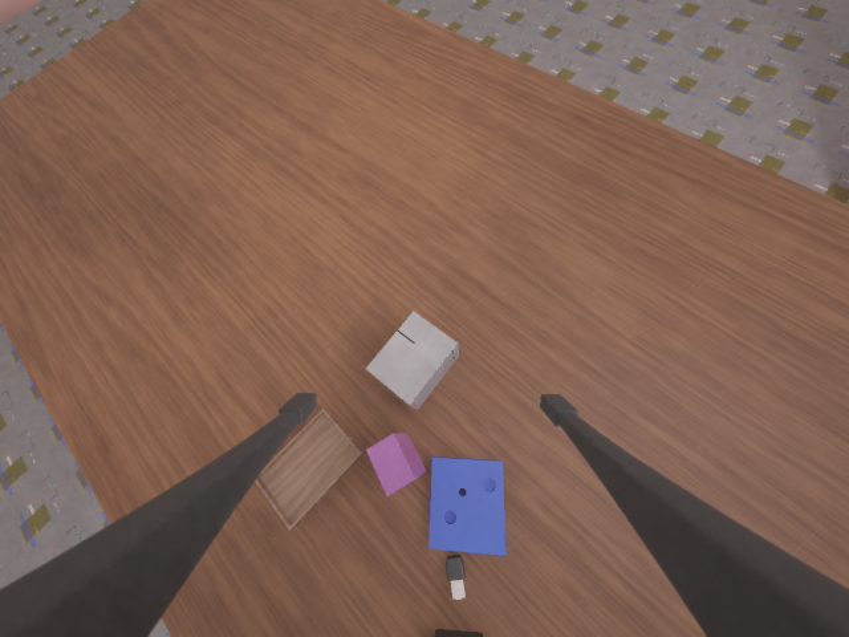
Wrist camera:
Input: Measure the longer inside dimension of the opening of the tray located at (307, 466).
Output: Approx. 10 cm.
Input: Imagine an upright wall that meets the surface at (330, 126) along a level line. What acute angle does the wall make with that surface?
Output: Approx. 90 deg.
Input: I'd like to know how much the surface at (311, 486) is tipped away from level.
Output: Approx. 0 deg.
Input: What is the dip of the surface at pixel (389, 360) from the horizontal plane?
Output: Approx. 0 deg.
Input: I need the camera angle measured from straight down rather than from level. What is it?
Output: Approx. 21 deg.
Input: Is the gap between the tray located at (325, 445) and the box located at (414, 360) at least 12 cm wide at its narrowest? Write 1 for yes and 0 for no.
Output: 0
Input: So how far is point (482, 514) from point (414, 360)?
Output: Approx. 17 cm.
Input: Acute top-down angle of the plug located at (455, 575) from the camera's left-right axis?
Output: Approx. 82 deg.
